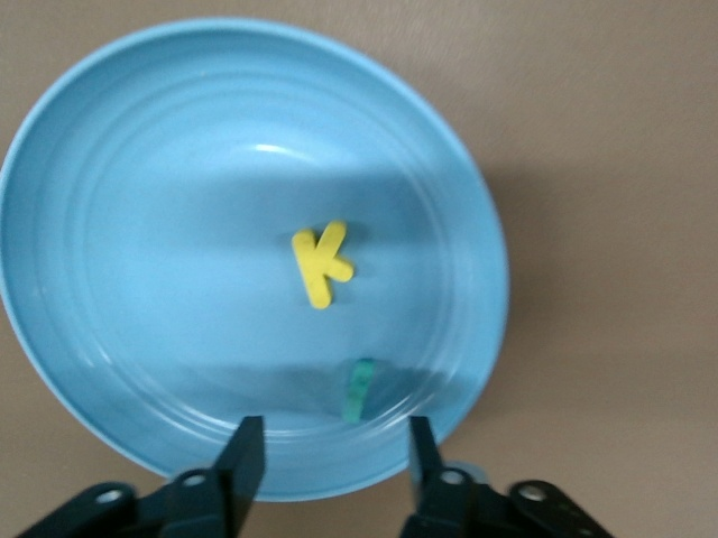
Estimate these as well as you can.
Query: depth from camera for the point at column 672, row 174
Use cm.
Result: 16.8 cm
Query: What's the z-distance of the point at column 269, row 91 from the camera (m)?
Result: 0.158 m
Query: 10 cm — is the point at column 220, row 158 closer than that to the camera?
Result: No
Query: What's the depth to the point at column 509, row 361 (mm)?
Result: 200 mm
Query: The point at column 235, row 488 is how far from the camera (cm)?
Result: 12.2 cm
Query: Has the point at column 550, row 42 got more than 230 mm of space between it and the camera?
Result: No
